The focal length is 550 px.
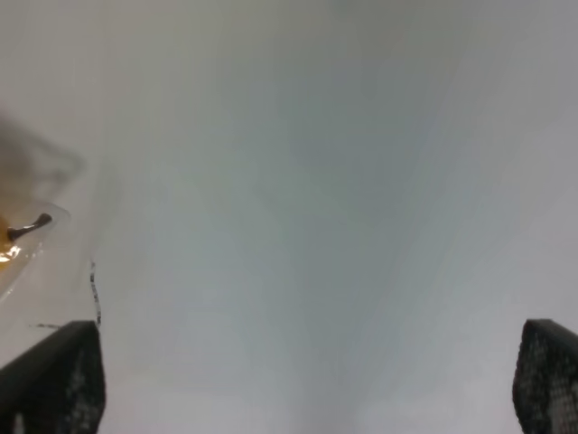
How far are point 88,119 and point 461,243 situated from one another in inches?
7.26

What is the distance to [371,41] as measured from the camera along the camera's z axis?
239 millimetres

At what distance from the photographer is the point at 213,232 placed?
0.883 feet

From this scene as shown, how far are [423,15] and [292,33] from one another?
0.06m

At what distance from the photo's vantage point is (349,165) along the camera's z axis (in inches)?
10.03

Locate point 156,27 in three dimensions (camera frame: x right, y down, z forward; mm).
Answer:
(-59, -83, 243)

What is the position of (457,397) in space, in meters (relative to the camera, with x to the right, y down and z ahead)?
(0.086, 0.092, 0.286)

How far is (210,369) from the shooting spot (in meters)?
0.29

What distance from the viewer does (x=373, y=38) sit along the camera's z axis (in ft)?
0.78

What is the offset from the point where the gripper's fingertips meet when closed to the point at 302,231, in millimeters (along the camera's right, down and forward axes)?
(3, -23, 145)

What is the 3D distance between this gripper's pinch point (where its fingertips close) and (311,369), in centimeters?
17.4

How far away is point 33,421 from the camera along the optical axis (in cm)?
10.0

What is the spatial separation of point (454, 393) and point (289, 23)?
19.9 cm

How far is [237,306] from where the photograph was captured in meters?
0.28

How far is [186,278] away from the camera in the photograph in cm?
27.7

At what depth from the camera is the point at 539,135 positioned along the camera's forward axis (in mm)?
245

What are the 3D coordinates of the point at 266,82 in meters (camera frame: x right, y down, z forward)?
(-0.011, -0.060, 0.247)

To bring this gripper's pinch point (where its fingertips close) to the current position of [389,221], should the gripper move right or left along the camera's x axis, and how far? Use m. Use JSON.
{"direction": "right", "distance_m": 0.044}

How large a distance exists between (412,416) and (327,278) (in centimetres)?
8.9

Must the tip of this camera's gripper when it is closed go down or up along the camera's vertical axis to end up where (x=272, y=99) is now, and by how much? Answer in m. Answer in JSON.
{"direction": "up", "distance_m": 0.083}

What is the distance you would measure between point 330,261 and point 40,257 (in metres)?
0.15

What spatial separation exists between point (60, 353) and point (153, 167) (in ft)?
0.53
